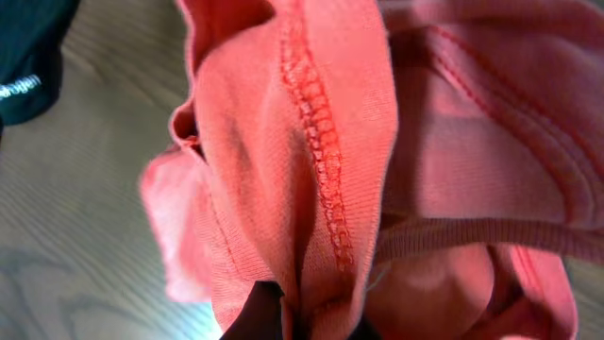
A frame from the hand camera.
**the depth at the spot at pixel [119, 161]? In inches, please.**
11.8 inches

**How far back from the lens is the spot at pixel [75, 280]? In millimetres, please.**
297 millimetres

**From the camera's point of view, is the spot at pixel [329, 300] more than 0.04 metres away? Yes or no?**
Yes

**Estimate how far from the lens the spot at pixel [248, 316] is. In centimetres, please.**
6.0 centimetres

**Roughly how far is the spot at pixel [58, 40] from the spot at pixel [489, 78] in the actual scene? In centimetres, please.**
41.4 centimetres

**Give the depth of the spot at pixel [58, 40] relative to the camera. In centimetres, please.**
33.1 centimetres

